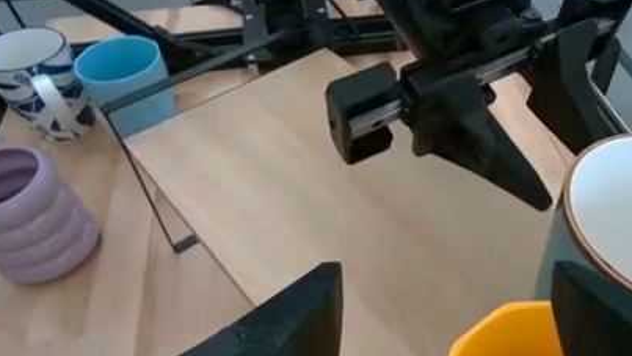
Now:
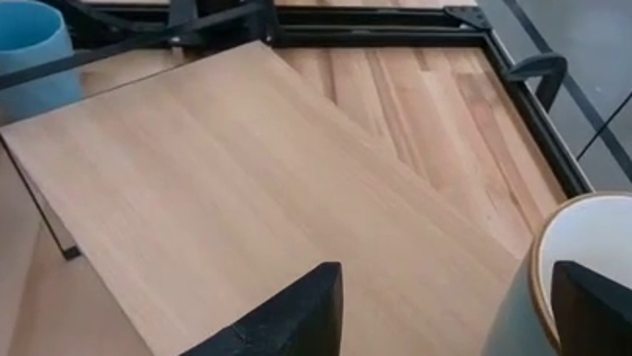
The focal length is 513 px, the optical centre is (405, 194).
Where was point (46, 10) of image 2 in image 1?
[145, 43]
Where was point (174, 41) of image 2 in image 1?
[250, 59]
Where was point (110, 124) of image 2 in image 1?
[208, 129]
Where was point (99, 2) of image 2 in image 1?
[184, 32]
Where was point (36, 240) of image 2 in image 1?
[150, 239]
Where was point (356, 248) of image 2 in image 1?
[423, 218]
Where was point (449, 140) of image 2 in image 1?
[506, 127]
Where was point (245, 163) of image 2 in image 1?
[321, 153]
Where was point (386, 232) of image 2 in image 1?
[449, 204]
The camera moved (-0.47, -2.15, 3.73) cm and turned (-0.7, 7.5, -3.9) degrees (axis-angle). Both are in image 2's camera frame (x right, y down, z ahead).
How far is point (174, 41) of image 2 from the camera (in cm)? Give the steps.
Match in image 1: (250, 59)
Lens distortion: small
Corrected for the turn = (250, 59) rotated by (0.7, -7.5, 3.9) degrees = (183, 32)
Disparity in x = 183 - 174 = 9 px, too small to triangulate
Depth: about 61.4 cm
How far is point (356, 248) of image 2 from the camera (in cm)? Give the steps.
Match in image 1: (423, 218)
Lens distortion: small
Corrected for the turn = (423, 218) rotated by (0.7, -7.5, 3.9) degrees = (354, 211)
Disparity in y = 211 - 248 = -37 px
Pixels from centre = 211 - 194 = 17 px
Depth = (focal length * move down - pixels from centre * move ahead) / disparity = (513 * (-2.15) - 17 * 3.73) / (-37) = (-1102.95 - 63.41) / (-37) = -1166.36 / (-37) = 31.5 cm
